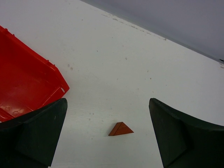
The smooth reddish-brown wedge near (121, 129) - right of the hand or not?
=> Yes.
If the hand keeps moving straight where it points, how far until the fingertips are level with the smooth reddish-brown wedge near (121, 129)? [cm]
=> 6.2 centimeters.
